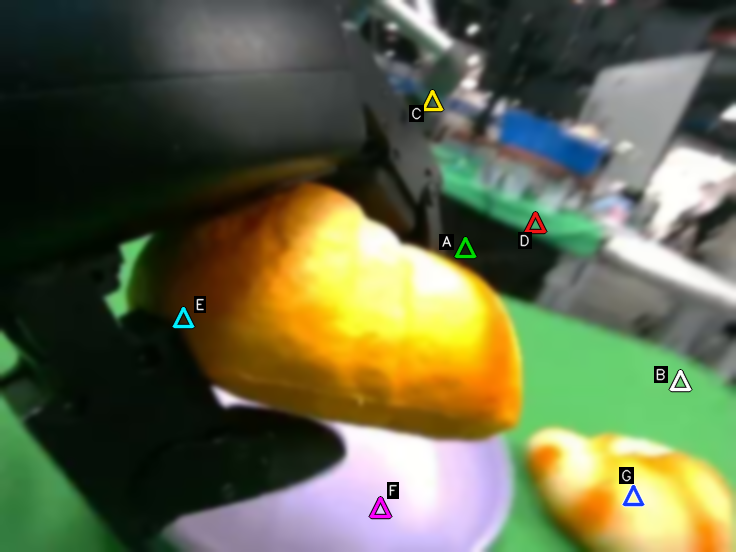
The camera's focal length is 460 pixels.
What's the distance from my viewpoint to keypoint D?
96.5 centimetres.
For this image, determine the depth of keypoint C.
163.9 centimetres.
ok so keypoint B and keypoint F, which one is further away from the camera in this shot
Keypoint B.
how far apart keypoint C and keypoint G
161.2 centimetres.
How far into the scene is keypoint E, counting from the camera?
8.3 centimetres.
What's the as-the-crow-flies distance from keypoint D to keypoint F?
86.6 centimetres.
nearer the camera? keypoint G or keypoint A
Keypoint G.
